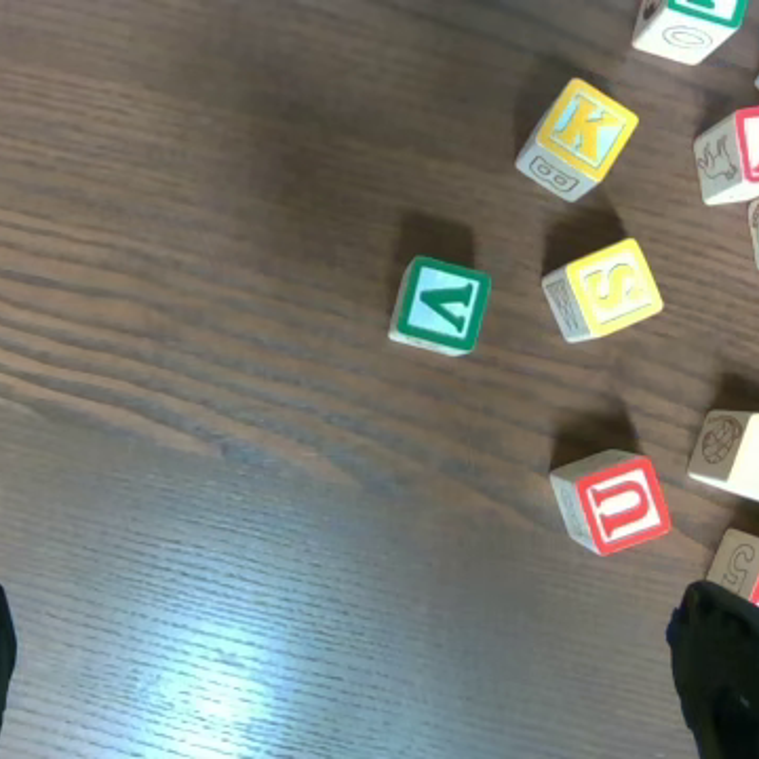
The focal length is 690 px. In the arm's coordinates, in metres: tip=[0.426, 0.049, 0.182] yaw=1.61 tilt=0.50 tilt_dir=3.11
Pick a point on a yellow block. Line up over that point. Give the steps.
Yellow block: at (587, 129)
Spot straight below the gripper: (317, 484)
Offset right in the picture: about 0.101 m
Offset up in the picture: about 0.138 m
Picture right, in the arm's axes = (cos(yaw), sin(yaw)) = (cos(1.61), sin(1.61)) = (-0.039, 0.999)
Picture up, in the arm's axes = (-sin(yaw), cos(yaw)) = (-0.999, -0.039)
Move = offset right * picture right + offset up * picture up = 0.101 * (-0.039, 0.999) + 0.138 * (-0.999, -0.039) = (-0.142, 0.096) m
Target = tip + move = (0.426, 0.049) + (-0.142, 0.096) = (0.284, 0.145) m
Length of the move = sqrt((-0.142)^2 + 0.096^2) = 0.171 m
Lined up to begin with (within 0.02 m)? 0.171 >= 0.02, so no
